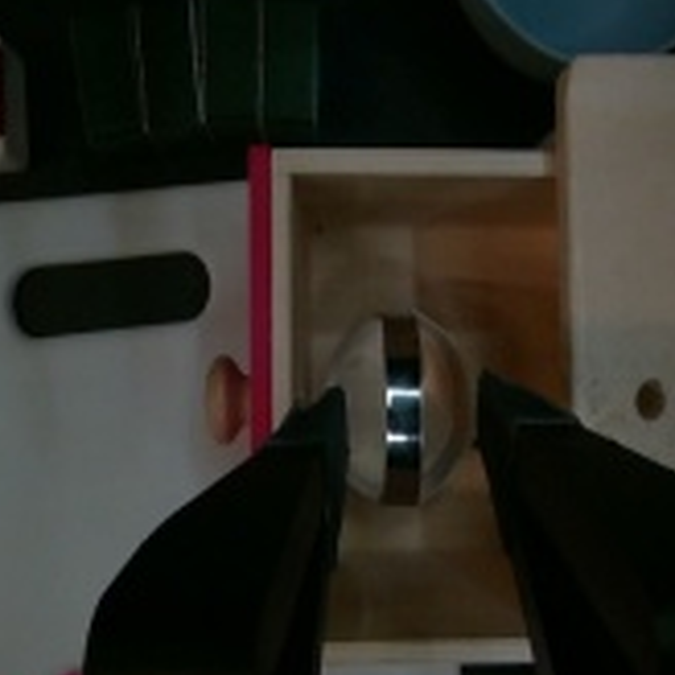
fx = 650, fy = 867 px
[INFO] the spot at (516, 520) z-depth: 12.0 cm
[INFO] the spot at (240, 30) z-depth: 24.5 cm
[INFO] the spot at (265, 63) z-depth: 24.5 cm
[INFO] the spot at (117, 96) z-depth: 24.5 cm
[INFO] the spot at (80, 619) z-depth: 25.6 cm
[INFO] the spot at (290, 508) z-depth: 9.3 cm
